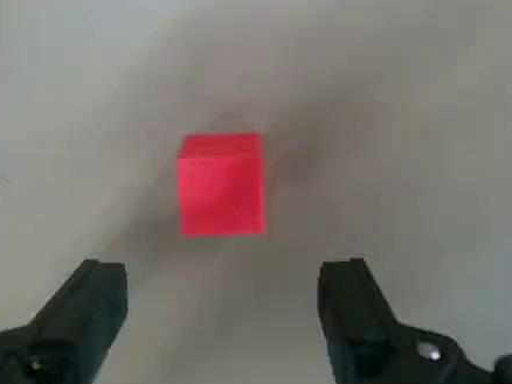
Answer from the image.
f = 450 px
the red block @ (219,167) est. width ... 3.4 cm.
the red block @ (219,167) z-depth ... 18.3 cm.
